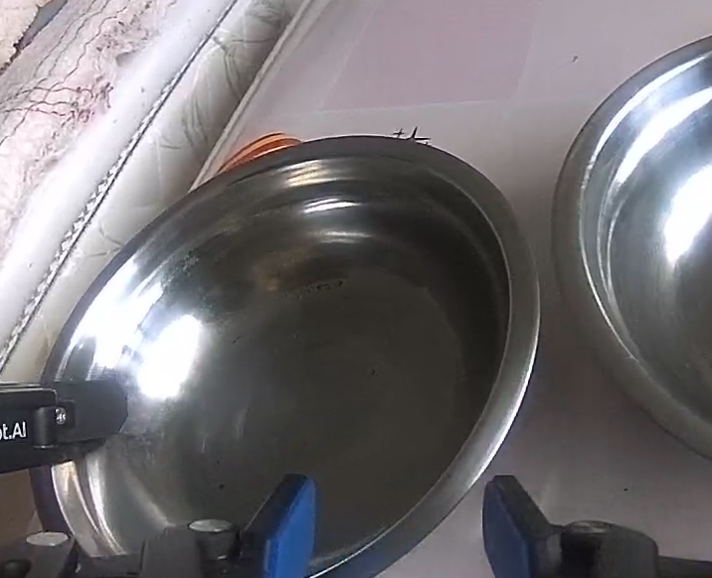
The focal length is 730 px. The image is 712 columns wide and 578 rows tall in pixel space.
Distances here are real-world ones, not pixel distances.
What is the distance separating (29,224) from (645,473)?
328 millimetres

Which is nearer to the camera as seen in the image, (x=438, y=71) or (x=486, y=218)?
(x=486, y=218)

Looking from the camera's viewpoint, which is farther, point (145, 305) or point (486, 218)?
point (145, 305)

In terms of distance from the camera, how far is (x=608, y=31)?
312 mm

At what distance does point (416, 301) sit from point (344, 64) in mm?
202

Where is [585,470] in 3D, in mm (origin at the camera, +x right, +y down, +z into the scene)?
(64, 51, 198)

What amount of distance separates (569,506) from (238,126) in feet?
0.938

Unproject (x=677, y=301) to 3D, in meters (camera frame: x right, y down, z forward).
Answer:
(0.096, 0.003, 0.208)

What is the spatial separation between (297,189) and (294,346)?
0.049 meters

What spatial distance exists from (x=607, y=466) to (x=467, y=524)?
0.139ft

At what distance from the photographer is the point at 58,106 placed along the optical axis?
0.402 m

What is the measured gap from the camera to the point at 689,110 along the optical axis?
0.714ft

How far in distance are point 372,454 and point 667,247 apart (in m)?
0.110

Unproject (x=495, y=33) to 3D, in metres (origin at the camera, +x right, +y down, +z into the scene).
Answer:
(0.067, -0.125, 0.345)

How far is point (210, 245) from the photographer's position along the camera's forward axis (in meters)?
0.239

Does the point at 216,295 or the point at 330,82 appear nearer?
the point at 216,295

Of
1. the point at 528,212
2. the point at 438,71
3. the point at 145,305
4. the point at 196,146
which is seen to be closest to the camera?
the point at 145,305

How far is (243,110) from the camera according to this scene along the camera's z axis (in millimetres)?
414

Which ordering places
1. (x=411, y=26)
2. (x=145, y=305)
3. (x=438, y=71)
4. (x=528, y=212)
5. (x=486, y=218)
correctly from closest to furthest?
(x=486, y=218) → (x=145, y=305) → (x=528, y=212) → (x=438, y=71) → (x=411, y=26)

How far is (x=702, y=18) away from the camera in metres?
0.292

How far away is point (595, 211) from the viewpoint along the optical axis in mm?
201

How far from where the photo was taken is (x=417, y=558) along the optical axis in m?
0.196

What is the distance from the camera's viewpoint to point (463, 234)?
207 mm
